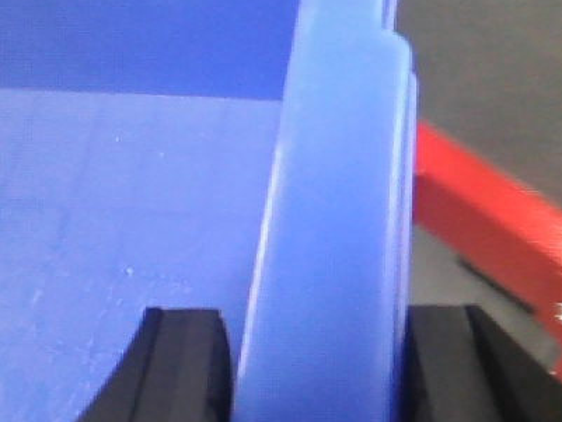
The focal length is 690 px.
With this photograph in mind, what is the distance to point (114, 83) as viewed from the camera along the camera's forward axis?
302 mm

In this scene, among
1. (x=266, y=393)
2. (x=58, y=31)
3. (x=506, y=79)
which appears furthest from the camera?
(x=506, y=79)

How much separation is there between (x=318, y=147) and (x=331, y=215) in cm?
1.2

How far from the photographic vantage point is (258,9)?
24.3cm

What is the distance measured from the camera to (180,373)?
96 millimetres

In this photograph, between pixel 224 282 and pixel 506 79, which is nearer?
pixel 224 282

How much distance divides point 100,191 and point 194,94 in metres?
0.06

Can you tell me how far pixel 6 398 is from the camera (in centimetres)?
27.5

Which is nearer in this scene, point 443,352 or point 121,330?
point 443,352

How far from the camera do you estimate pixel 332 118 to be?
0.12m

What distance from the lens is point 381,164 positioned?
0.11m

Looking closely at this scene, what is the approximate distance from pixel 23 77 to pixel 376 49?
233 millimetres

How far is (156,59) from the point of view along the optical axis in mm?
284

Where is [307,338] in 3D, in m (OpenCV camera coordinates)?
(0.004, 0.018, 0.099)

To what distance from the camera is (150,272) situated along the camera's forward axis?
0.28 meters

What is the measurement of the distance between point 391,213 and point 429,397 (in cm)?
2.8

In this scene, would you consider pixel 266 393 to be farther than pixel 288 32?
No

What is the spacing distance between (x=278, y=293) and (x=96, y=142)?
8.69 inches

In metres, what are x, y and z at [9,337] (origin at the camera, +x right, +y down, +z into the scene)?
(-0.102, 0.047, 0.270)

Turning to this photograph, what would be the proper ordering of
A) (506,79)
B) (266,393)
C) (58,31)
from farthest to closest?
(506,79) → (58,31) → (266,393)

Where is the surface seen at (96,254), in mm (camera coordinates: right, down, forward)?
(-75, 17, 286)

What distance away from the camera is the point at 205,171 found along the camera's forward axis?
0.31 meters

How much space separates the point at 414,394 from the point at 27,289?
215mm
